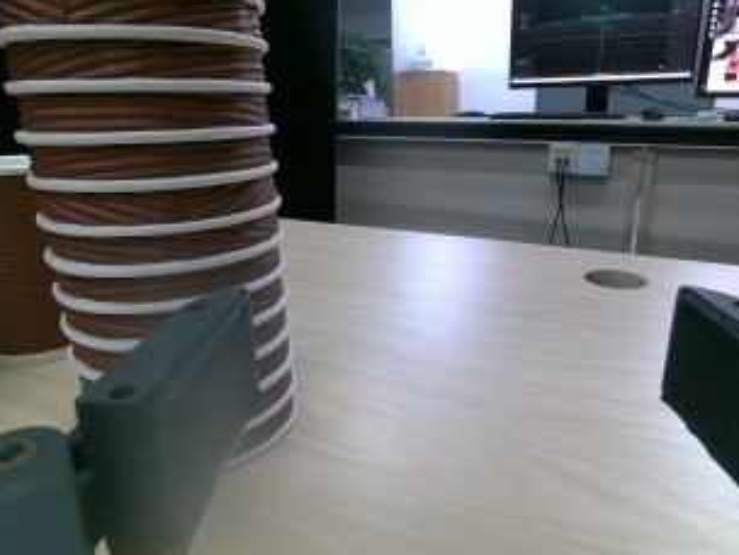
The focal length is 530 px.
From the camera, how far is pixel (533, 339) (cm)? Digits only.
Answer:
31
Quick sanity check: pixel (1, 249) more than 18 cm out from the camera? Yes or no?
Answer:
Yes.
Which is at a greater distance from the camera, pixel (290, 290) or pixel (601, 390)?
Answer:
pixel (290, 290)
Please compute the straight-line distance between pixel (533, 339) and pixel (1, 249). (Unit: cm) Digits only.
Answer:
30
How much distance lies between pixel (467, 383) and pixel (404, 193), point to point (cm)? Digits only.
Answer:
156
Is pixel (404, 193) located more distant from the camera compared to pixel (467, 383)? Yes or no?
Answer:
Yes.
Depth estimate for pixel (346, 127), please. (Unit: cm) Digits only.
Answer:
155
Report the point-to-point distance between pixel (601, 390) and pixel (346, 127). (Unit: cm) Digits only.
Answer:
140
